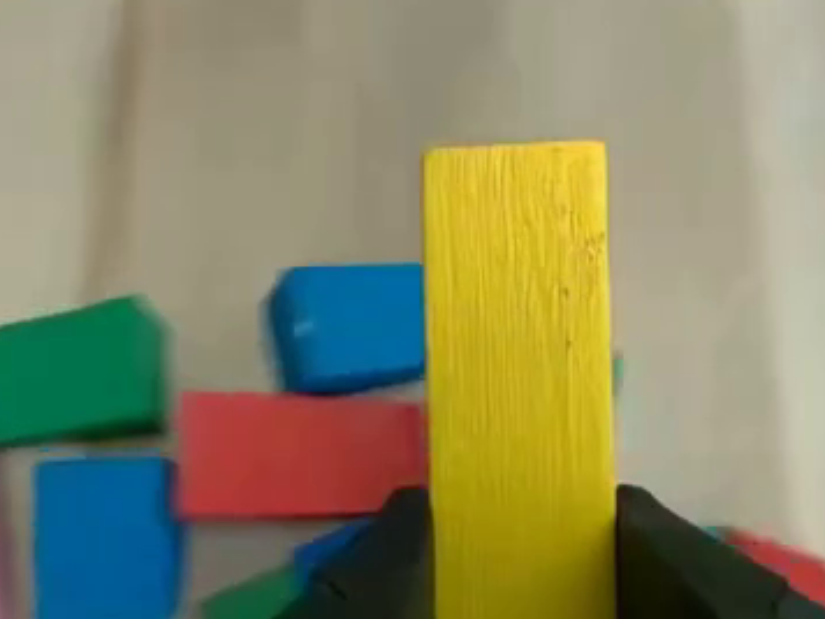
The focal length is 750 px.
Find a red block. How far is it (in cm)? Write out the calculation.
Location: (288, 455)
Edge pixels: (302, 397), (302, 515)
Span in pixels = 515 - 397 = 118 px
Actual span: about 2.9 cm
Depth = focal length * actual span / span in pixels = 750 * 2.9 / 118 = 18.4 cm
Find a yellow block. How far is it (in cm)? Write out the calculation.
Location: (515, 198)
Edge pixels: (431, 431), (609, 426)
Span in pixels = sqrt((609 - 431)^2 + (431 - 426)^2) = 178 px
Actual span: about 2.4 cm
Depth = focal length * actual span / span in pixels = 750 * 2.4 / 178 = 10.1 cm
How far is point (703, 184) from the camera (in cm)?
23.3
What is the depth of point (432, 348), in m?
0.101
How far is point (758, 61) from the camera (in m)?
0.246
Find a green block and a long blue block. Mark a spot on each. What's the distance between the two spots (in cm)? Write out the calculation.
Green block: at (52, 376), depth: about 18.3 cm
Long blue block: at (346, 309), depth: about 19.1 cm
Offset across the image: about 7.3 cm
Depth offset = 19.1 - 18.3 = 0.8 cm
Total distance = sqrt(offset across the image^2 + depth offset^2) = sqrt(7.3^2 + 0.8^2) = 7.3 cm
